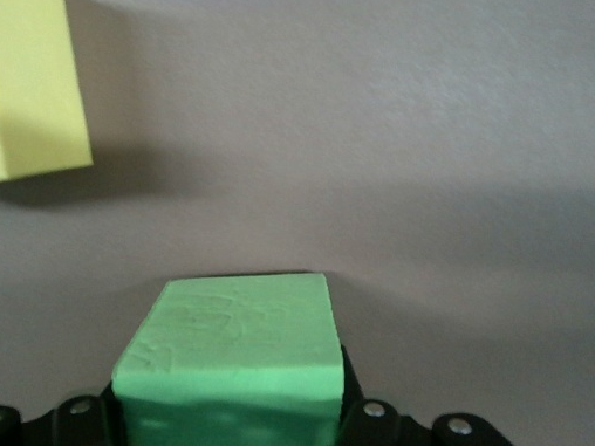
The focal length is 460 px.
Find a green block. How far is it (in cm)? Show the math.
Position in the image: (228, 372)
Edges: (113, 378), (342, 378)
Span in the image = 342 − 113 = 229 px
Physical span ≈ 5.8 cm
Distance = focal length × physical span / span in the image = 460 × 5.8 / 229 = 11.7 cm
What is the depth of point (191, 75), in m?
0.16
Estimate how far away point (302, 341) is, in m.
0.12
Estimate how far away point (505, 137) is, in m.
0.17
